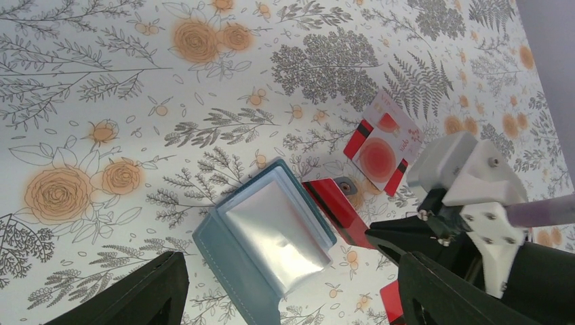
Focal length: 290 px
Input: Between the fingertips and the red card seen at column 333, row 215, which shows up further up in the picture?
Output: The red card seen at column 333, row 215.
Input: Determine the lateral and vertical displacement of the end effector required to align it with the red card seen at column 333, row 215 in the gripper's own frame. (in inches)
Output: Right by 1.6 inches / down by 3.8 inches.
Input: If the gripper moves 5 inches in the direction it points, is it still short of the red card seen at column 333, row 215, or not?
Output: Yep.
